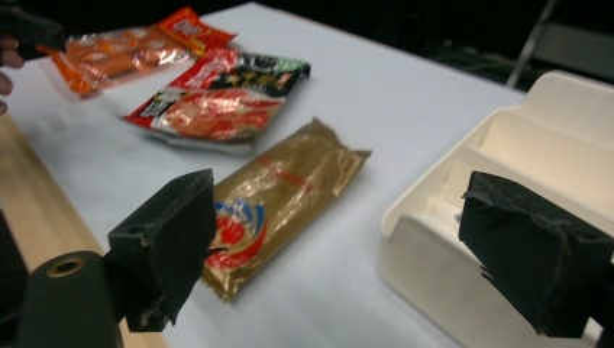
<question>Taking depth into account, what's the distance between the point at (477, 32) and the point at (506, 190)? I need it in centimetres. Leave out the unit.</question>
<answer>234.7</answer>
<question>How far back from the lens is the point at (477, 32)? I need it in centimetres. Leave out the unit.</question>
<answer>198.3</answer>
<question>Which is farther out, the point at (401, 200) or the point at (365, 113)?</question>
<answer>point at (365, 113)</answer>
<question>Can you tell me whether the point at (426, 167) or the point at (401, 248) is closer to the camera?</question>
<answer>point at (401, 248)</answer>
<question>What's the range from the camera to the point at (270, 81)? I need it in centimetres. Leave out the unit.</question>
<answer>40.2</answer>
